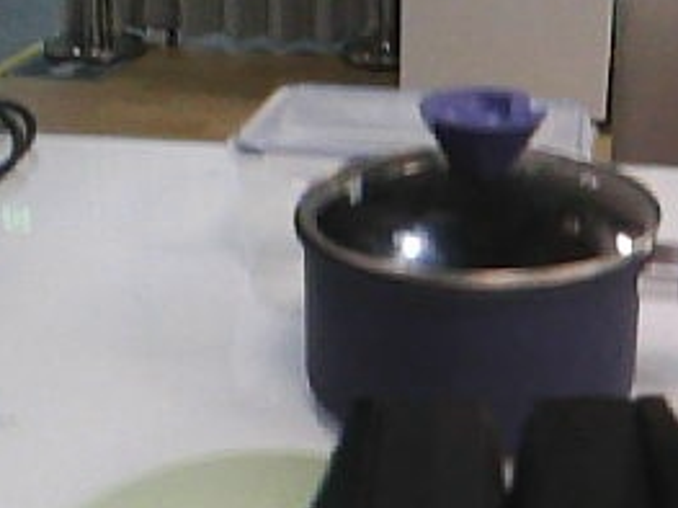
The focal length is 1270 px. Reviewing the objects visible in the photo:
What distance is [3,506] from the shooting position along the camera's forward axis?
0.546 metres

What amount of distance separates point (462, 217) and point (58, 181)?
0.394 metres

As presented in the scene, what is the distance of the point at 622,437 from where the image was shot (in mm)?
109

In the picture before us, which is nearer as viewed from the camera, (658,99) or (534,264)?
(534,264)

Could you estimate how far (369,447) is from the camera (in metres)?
0.106

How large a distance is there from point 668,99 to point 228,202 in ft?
2.982

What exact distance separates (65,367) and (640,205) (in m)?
0.293

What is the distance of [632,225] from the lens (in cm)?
58.1

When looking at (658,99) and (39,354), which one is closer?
(39,354)

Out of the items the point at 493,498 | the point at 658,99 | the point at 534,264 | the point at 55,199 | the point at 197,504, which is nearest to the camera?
the point at 493,498

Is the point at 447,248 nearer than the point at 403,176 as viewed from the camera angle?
Yes

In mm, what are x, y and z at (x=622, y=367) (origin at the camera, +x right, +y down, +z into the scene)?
(132, 53, 587)

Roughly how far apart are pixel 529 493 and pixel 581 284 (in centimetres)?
44.3

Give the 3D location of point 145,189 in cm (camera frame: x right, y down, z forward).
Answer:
(-12.9, -4.4, 87.7)

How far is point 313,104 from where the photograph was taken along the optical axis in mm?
790

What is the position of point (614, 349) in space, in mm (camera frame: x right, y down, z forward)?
(125, 44, 572)

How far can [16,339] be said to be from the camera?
684 millimetres

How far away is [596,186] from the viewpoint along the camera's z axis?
61.0 cm

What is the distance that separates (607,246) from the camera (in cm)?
56.6

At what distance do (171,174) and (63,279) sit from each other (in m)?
0.179

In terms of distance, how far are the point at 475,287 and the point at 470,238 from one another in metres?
0.054

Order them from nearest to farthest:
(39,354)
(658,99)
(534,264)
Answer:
1. (534,264)
2. (39,354)
3. (658,99)

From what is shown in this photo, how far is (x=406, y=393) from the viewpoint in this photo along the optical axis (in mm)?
558
